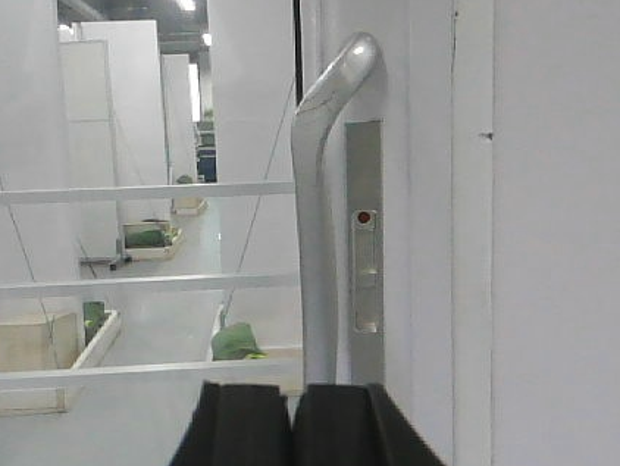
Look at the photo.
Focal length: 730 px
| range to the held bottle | Not in this picture. |
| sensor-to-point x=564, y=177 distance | 20.8 in. |
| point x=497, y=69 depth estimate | 20.4 in. |
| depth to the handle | 18.6 in. |
